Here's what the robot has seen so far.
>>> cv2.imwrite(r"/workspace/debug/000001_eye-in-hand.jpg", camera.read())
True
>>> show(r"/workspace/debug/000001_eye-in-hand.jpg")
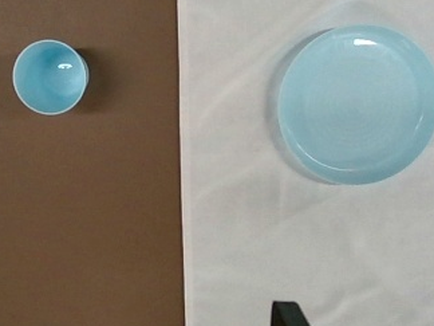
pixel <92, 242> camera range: 63.5 cm.
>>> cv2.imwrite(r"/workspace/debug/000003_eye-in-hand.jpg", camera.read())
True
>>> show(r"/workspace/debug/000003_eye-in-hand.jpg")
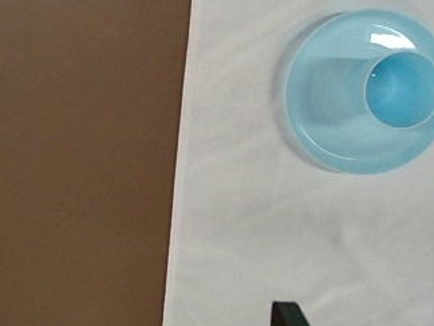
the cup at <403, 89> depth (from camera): 57.9 cm.
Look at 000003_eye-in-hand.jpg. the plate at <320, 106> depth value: 60.9 cm.
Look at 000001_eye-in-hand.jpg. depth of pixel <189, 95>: 61.0 cm.
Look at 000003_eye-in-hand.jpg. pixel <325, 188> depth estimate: 63.5 cm.
